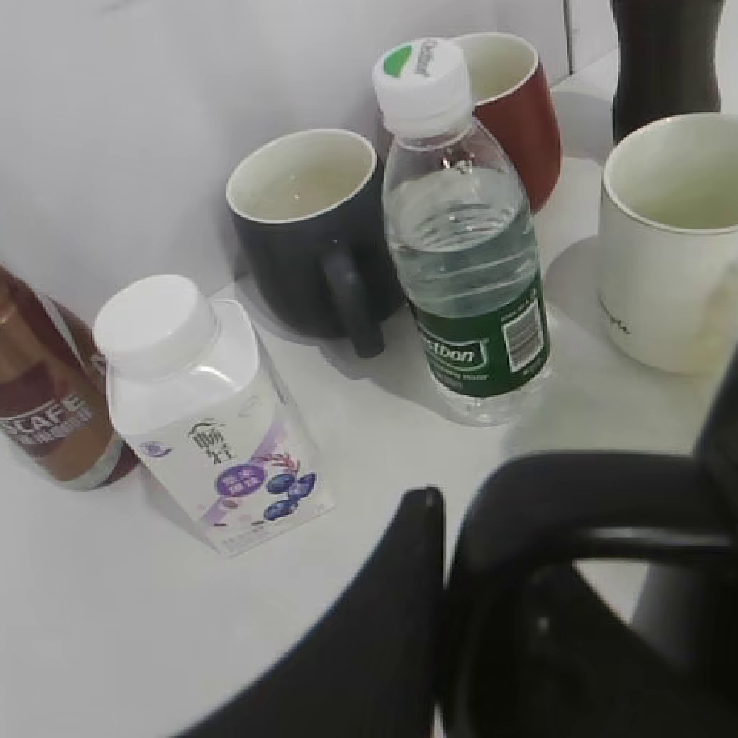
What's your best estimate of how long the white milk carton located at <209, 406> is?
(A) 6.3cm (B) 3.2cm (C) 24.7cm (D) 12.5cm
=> D
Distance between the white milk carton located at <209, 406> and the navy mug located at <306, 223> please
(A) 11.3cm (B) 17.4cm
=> A
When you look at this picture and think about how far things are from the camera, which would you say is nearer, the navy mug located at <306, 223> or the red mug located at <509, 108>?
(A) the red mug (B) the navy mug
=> B
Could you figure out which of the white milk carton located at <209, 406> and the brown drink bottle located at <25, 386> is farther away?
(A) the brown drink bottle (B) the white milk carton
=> A
